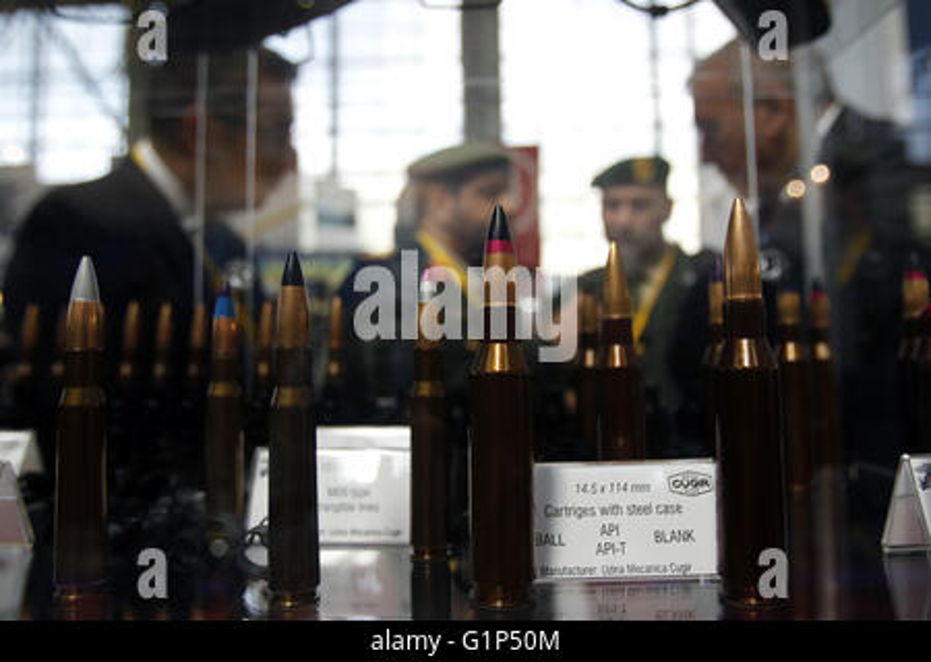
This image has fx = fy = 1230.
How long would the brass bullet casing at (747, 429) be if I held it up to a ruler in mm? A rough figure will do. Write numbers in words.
One hundred fifty-six millimetres
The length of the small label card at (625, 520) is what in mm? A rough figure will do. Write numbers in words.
Seventy-three millimetres
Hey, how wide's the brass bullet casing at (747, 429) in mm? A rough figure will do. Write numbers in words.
Twenty-four millimetres
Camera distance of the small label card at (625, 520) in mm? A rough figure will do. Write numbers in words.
Four hundred ninety millimetres
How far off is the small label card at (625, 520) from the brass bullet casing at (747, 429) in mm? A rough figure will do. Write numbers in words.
Sixty-one millimetres
